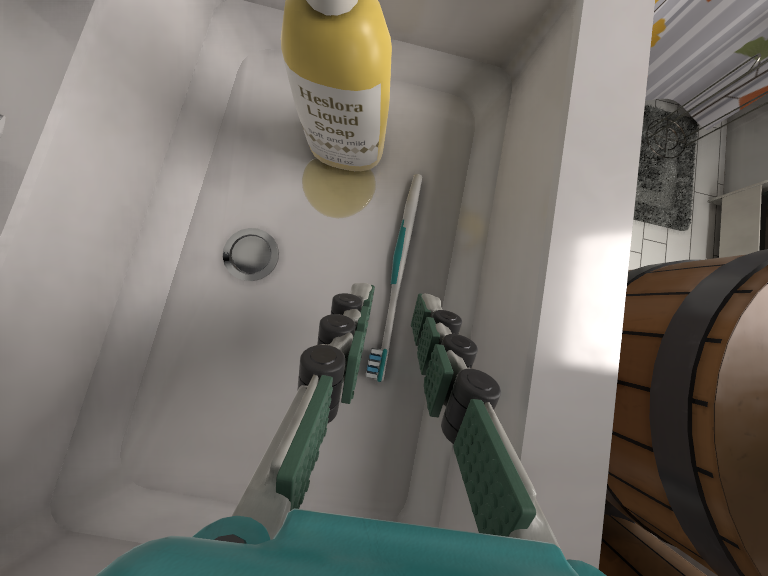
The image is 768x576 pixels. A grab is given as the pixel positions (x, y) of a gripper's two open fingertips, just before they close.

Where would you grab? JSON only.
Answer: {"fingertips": [[376, 254], [420, 277]]}

